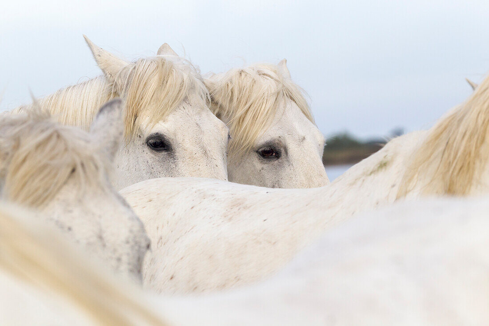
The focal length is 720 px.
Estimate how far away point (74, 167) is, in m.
1.256
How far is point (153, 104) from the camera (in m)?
2.077
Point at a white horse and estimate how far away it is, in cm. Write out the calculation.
Pixel: (151, 116)
Opposite edges: (69, 86), (226, 158)
Span in the image = √((226 − 69)² + (158 − 86)²) = 173 px
Real span ≈ 50.0 cm
Distance from the camera = focal length × real span ÷ span in the image = 720 × 50.0 ÷ 173 = 208.1 cm
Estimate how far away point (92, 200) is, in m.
1.264
